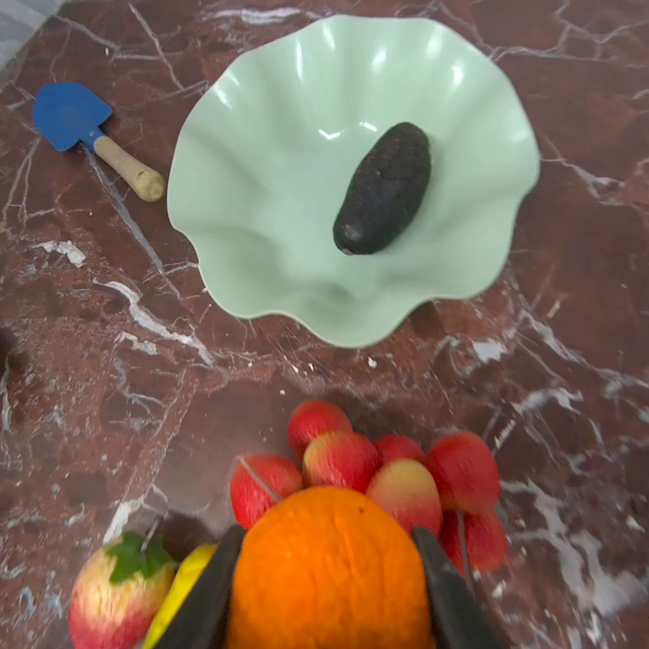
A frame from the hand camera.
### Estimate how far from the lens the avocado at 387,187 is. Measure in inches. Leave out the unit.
9.4

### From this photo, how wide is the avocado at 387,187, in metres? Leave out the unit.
0.048

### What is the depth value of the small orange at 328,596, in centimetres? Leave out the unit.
6.9

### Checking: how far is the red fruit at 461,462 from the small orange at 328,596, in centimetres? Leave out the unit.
13.6

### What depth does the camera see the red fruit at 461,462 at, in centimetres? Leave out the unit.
18.6

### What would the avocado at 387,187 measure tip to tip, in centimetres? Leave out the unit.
8.7

